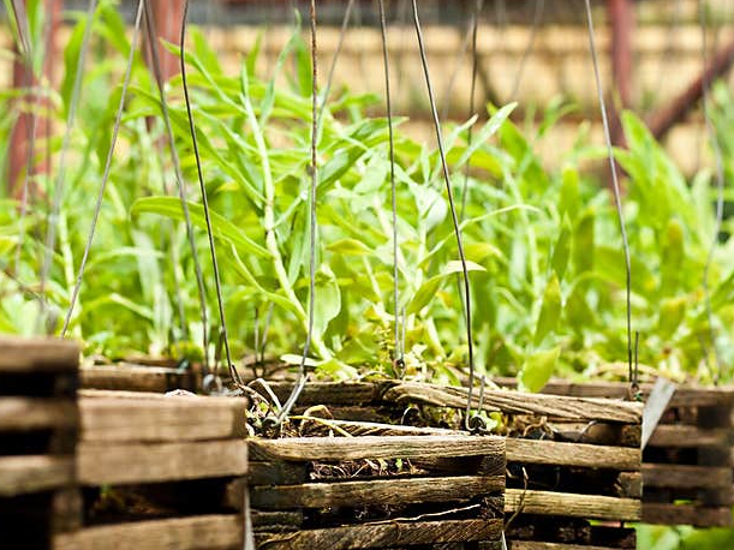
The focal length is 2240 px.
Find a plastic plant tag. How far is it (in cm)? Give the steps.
Location: (656, 408)
Endpoints: (640, 448), (666, 380)
Apparent size = sqrt((666 - 640)^2 + (448 - 380)^2) = 73 px
True size: about 6.0 cm
Distance = focal length * true size / apparent size = 2240 * 6.0 / 73 = 184.1 cm
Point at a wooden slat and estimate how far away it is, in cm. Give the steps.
Location: (523, 402)
Endpoints: (388, 390), (640, 414)
Apparent size = sqrt((640 - 388)^2 + (414 - 390)^2) = 253 px
True size: about 19.1 cm
Distance = focal length * true size / apparent size = 2240 * 19.1 / 253 = 169.1 cm
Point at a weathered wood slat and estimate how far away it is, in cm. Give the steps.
Location: (374, 448)
Endpoints: (251, 450), (503, 446)
Apparent size = sqrt((503 - 251)^2 + (450 - 446)^2) = 252 px
True size: about 17.0 cm
Distance = focal length * true size / apparent size = 2240 * 17.0 / 252 = 151.1 cm
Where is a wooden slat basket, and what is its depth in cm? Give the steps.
Location: (541, 464)
Endpoints: (270, 384), (638, 514)
Apparent size = sqrt((638 - 270)^2 + (514 - 384)^2) = 390 px
True size: about 29.9 cm
Distance = focal length * true size / apparent size = 2240 * 29.9 / 390 = 171.7 cm
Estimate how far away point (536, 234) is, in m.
2.22
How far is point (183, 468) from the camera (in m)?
1.33
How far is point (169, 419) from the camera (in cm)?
132.0
